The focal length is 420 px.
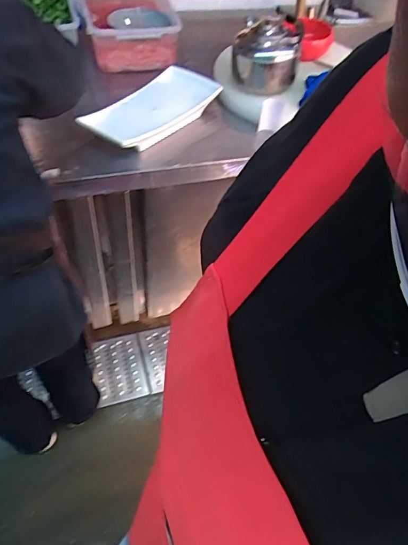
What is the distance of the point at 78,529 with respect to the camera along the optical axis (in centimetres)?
110.6

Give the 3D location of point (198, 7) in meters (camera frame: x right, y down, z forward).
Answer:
(-0.019, -0.913, 1.442)

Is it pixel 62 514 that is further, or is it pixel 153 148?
pixel 62 514

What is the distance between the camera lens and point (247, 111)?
104.5 centimetres

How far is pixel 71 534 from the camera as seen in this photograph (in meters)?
1.096

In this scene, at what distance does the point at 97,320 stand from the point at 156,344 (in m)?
0.259

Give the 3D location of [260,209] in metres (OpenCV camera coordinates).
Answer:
(0.037, -0.042, 0.276)

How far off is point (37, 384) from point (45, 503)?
329 mm

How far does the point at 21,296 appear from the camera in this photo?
2.151 feet

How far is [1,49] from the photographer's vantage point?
0.466m

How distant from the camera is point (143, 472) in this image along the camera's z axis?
3.990 ft

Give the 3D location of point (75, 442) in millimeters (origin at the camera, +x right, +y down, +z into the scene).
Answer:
(-387, 509, 1241)

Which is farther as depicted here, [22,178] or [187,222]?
[187,222]

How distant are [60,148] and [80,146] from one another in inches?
1.81

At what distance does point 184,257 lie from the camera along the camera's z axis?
1215 millimetres

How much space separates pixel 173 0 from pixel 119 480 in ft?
5.024

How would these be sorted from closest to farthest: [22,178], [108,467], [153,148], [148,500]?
[22,178]
[148,500]
[153,148]
[108,467]

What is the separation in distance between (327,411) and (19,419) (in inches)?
56.91

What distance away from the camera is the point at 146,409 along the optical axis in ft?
4.438

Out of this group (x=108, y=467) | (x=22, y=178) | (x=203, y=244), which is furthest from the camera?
(x=108, y=467)

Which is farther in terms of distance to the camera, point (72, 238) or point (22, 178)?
point (72, 238)

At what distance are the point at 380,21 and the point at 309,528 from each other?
171.2 centimetres

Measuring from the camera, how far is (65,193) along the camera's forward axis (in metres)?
0.842
